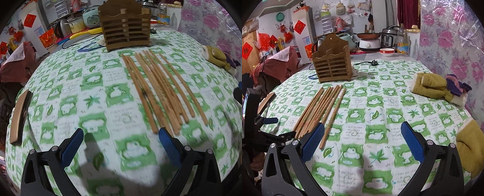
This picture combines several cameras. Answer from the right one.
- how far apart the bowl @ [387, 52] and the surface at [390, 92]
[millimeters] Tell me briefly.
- Close to 502 millimetres.
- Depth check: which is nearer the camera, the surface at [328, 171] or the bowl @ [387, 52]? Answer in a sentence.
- The surface at [328, 171] is in front.
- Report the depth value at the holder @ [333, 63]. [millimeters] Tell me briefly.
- 328 millimetres or so.
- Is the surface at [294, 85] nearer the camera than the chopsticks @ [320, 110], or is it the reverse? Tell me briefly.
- Closer: the chopsticks @ [320, 110]
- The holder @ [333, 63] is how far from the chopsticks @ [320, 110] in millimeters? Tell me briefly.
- Looks like 189 millimetres.
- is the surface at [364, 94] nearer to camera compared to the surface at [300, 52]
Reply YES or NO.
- YES.
